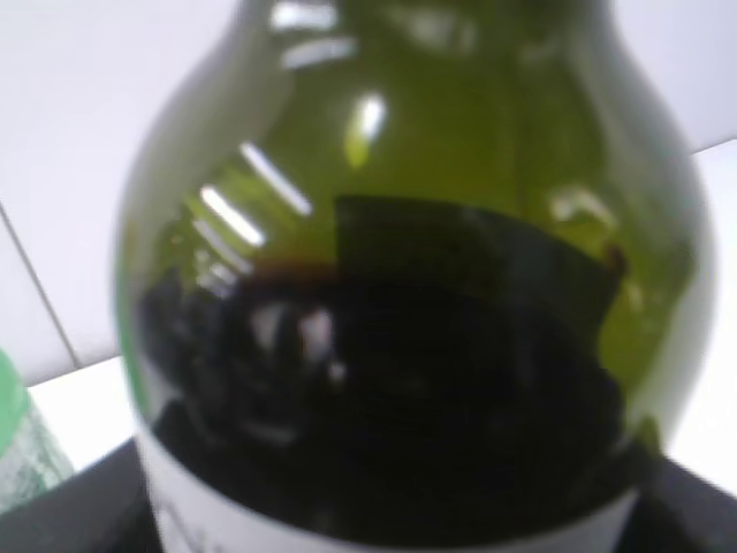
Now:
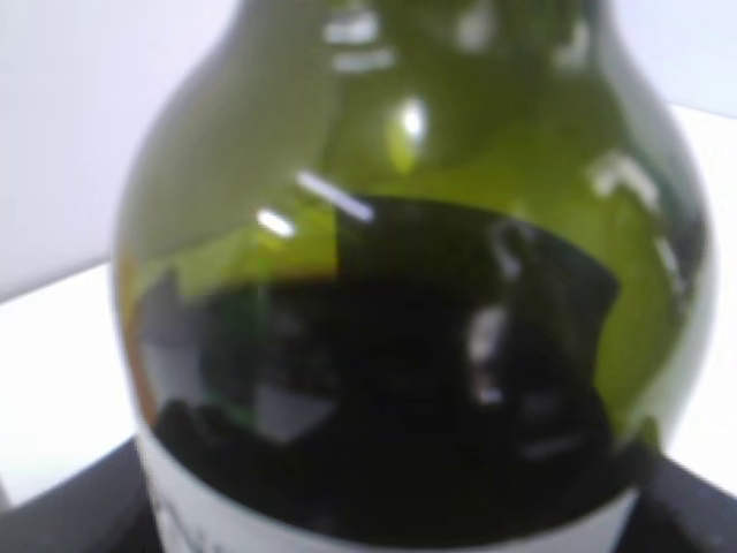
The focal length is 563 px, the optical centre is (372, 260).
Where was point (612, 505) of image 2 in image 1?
on the gripper
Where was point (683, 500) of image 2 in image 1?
on the gripper
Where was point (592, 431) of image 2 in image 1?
on the gripper
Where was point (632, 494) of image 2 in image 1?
on the gripper
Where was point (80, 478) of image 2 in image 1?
on the gripper
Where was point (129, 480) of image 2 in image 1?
on the gripper
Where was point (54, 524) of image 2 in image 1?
on the gripper
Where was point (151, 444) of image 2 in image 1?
on the gripper
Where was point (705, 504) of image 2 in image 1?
on the gripper
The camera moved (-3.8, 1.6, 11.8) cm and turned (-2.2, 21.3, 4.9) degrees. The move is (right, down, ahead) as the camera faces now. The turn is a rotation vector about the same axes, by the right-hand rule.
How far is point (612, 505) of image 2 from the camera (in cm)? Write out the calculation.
Match in image 1: it moves with the camera, so can't triangulate
Depth by eye ~ 7.9 cm
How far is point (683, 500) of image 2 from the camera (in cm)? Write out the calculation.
Match in image 1: it moves with the camera, so can't triangulate
Depth by eye ~ 7.2 cm
